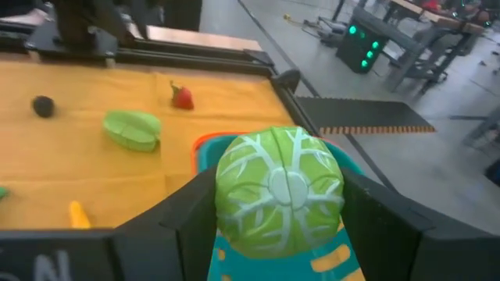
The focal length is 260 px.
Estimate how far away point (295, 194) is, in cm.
8.3
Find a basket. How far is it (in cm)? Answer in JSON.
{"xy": [233, 268], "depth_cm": 24.8}
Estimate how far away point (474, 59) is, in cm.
449.5
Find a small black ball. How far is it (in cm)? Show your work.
Position in the image: (42, 104)
Edge pixels: (43, 96), (43, 117)
Apparent size = 117 - 96 = 21 px
Actual size ≈ 2.6 cm
Distance = focal length * actual size / apparent size = 260 * 2.6 / 21 = 32.2 cm
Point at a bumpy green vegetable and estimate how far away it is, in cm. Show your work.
Position in the image: (133, 127)
Edge pixels: (103, 124), (159, 135)
Apparent size = sqrt((159 - 103)^2 + (135 - 124)^2) = 57 px
Actual size ≈ 6.5 cm
Distance = focal length * actual size / apparent size = 260 * 6.5 / 57 = 29.6 cm
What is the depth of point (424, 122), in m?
2.506
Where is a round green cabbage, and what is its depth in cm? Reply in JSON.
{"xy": [280, 200], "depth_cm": 8.2}
